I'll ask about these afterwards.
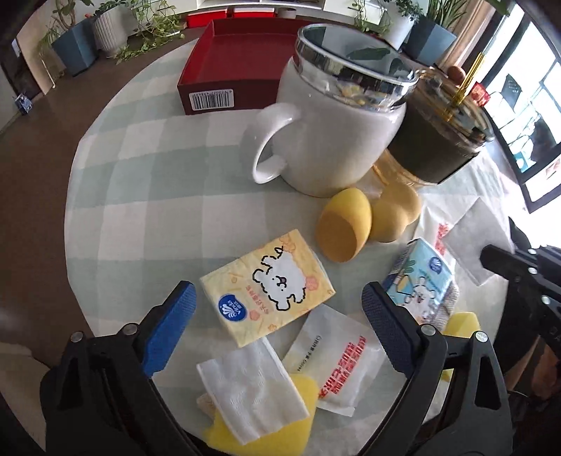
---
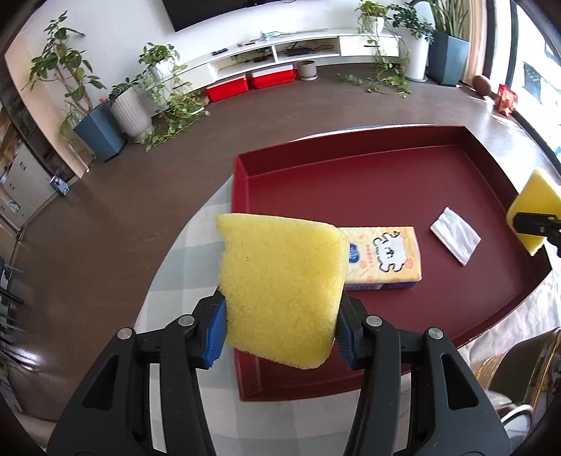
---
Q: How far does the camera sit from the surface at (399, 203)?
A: The distance from the camera to the surface at (399, 203) comes out to 216 millimetres.
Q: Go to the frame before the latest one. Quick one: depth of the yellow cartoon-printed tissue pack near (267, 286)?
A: The z-distance from the camera to the yellow cartoon-printed tissue pack near (267, 286) is 128 millimetres.
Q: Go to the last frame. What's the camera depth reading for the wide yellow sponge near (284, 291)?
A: In camera coordinates, the wide yellow sponge near (284, 291) has a depth of 85 millimetres.
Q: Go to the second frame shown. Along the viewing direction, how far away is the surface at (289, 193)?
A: In camera coordinates, the surface at (289, 193) has a depth of 253 millimetres.
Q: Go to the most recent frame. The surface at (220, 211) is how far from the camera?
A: From where the picture was taken, the surface at (220, 211) is about 262 millimetres away.
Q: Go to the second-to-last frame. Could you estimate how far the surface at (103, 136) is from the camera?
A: The surface at (103, 136) has a depth from the camera of 183 millimetres.
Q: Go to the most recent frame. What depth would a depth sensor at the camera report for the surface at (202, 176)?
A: The surface at (202, 176) lies at roughly 1054 millimetres from the camera.
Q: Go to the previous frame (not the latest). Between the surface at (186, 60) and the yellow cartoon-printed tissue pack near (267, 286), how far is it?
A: The yellow cartoon-printed tissue pack near (267, 286) and the surface at (186, 60) are 343 millimetres apart.
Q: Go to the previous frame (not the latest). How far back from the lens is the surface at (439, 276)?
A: Seen from the camera, the surface at (439, 276) lies at a depth of 140 millimetres.
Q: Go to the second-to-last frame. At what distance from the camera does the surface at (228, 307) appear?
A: From where the picture was taken, the surface at (228, 307) is about 121 millimetres away.
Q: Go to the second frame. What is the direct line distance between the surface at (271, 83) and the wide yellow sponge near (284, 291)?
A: As the crow flies, the surface at (271, 83) to the wide yellow sponge near (284, 291) is 1807 millimetres.
